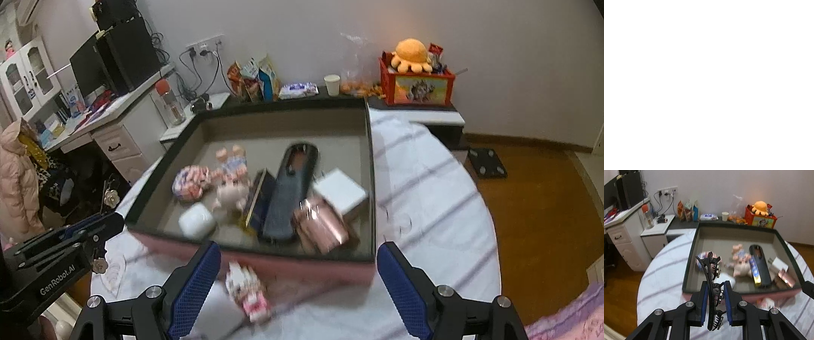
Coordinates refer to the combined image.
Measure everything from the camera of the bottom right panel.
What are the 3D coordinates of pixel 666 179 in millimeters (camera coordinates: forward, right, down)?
(831, -468, -819)

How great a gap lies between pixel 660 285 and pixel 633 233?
2.793 feet

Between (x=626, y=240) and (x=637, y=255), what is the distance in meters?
0.205

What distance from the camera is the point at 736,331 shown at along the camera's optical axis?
15.7 cm

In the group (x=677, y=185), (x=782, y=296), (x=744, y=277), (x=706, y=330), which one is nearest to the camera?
(x=706, y=330)

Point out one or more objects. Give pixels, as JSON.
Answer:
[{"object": "white desk", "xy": [621, 230]}, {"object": "black hair clip", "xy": [712, 280]}]

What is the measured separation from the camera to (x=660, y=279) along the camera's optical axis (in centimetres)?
24.2

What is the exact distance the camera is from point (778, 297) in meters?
0.183

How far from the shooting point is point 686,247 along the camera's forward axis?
1.066ft

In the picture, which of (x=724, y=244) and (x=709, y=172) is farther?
(x=709, y=172)

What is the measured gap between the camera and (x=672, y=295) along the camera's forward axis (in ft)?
0.704

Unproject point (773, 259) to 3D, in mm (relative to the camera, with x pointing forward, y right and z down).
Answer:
(287, 205, 14)

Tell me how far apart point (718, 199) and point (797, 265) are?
1.051 metres

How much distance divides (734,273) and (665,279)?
0.171 m

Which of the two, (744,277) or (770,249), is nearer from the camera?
(744,277)

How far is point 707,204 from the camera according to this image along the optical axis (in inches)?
42.06

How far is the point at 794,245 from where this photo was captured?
145.4 cm

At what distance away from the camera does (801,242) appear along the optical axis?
1.387 meters
